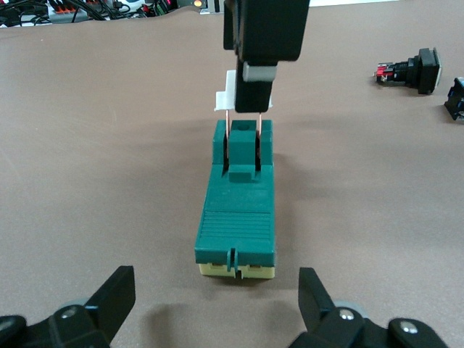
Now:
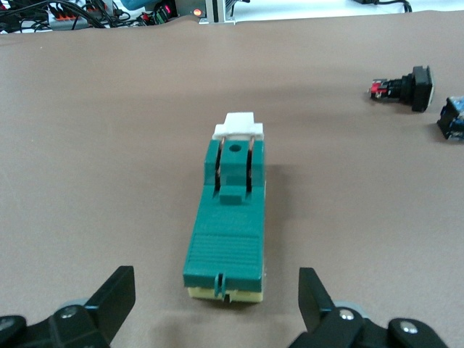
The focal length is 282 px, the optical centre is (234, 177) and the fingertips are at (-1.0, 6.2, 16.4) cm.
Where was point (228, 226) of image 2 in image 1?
[239, 203]
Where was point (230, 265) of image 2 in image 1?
[243, 240]
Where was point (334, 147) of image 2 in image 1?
[341, 129]
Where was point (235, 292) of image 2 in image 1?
[247, 268]
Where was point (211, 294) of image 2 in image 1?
[223, 270]
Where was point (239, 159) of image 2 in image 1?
[248, 138]
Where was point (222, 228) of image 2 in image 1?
[232, 204]
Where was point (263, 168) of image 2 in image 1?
[272, 147]
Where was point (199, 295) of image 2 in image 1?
[210, 272]
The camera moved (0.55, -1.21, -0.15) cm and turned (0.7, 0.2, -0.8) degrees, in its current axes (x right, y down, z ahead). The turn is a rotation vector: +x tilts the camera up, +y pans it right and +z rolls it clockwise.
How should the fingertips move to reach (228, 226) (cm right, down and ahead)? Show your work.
In image 1: (239, 203)
Lens distortion: small
With the camera's turn undone = (239, 203) rotated by (-0.7, -0.2, 0.8) degrees = (238, 207)
Shift in y = 207 - 226 = -19 px
Pixels from centre = 207 - 177 = 30 px
Depth = (focal length * move down - pixels from centre * move ahead) / shift = (282 * (-1.21) - 30 * (-0.15)) / (-19) = (-341.22 - (-4.5)) / (-19) = -336.72 / (-19) = 17.7 cm
Right of the camera = (x - centre x) * depth / focal length = (228 - 234) * 17.7 / 282 = -0.4 cm
Down from the camera = (y - centre y) * depth / focal length = (226 - 177) * 17.7 / 282 = 3.1 cm
Offset = (right, down, depth) - fingertips = (-0.4, 3.1, 17.7) - (-1.0, 6.2, 16.4) = (0.6, -3.1, 1.3) cm
Would closing now pinch that exact spot? no
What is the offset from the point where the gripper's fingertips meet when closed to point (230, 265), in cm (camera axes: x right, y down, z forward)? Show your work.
In image 1: (243, 240)
Lens distortion: small
With the camera's turn undone = (243, 240) rotated by (-0.7, -0.2, 0.8) degrees = (241, 244)
Shift in y = 244 - 265 = -21 px
Pixels from centre = 244 - 177 = 67 px
Depth = (focal length * move down - pixels from centre * move ahead) / shift = (282 * (-1.21) - 67 * (-0.15)) / (-21) = (-341.22 - (-10.05)) / (-21) = -331.17 / (-21) = 15.8 cm
Right of the camera = (x - centre x) * depth / focal length = (230 - 234) * 15.8 / 282 = -0.2 cm
Down from the camera = (y - centre y) * depth / focal length = (265 - 177) * 15.8 / 282 = 4.9 cm
Offset = (right, down, depth) - fingertips = (-0.2, 4.9, 15.8) - (-1.0, 6.2, 16.4) = (0.8, -1.3, -0.6) cm
Would closing now pinch that exact spot? maybe
